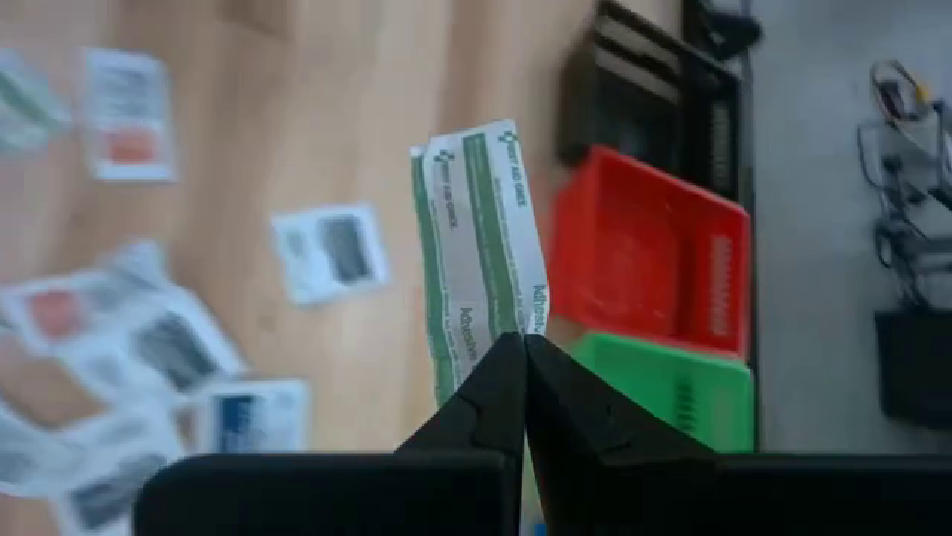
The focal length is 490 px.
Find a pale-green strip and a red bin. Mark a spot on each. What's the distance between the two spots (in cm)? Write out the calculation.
Pale-green strip: at (487, 253), depth ≈ 12.8 cm
Red bin: at (652, 271), depth ≈ 38.3 cm
Gap in the image plane ≈ 13.5 cm
Depth gap = 38.3 − 12.8 = 25.5 cm
Straight-line distance = √(gap in the image plane² + depth gap²) = √(13.5² + 25.5²) = 28.9 cm
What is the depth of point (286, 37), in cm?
27.3
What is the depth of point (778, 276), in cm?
189.2
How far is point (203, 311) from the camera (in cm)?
23.7
